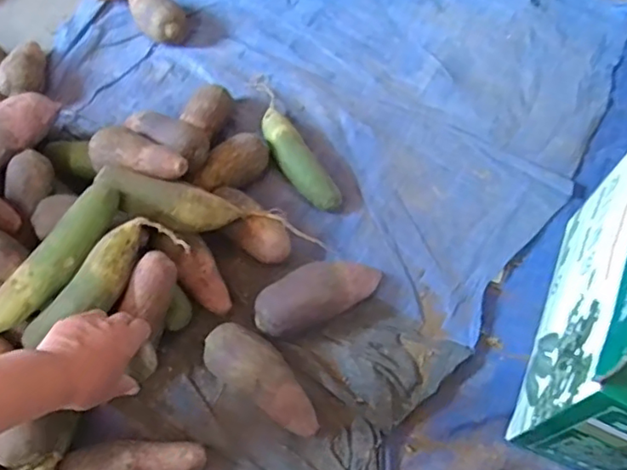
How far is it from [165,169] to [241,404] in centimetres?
31.8

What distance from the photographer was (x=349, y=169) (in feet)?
3.02

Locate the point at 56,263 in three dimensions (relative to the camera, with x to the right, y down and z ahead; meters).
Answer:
(-0.301, 0.034, 0.682)

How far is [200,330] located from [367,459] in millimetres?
271

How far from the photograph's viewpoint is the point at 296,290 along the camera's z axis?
30.08 inches

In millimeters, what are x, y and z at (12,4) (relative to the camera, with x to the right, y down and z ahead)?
(-557, -426, 1094)

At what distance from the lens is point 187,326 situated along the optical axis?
31.11 inches

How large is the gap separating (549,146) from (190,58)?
58.9 cm

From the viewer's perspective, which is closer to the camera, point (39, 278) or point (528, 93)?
point (39, 278)

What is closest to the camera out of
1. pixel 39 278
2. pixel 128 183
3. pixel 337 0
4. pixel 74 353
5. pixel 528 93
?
pixel 74 353

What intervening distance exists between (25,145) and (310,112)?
0.42 metres

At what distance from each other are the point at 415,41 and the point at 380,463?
0.67 m

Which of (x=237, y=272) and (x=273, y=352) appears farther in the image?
(x=237, y=272)

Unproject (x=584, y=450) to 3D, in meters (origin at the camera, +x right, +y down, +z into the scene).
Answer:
(0.292, 0.234, 0.651)

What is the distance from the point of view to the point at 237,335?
0.71 meters

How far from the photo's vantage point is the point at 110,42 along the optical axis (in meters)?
1.03

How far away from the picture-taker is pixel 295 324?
0.76 metres

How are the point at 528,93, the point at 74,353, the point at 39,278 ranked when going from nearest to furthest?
the point at 74,353 → the point at 39,278 → the point at 528,93

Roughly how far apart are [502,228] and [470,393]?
9.49 inches

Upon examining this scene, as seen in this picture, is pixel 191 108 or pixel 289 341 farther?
pixel 191 108

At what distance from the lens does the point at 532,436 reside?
0.68m

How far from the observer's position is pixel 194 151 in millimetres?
818

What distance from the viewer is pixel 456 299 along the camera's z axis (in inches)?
32.31
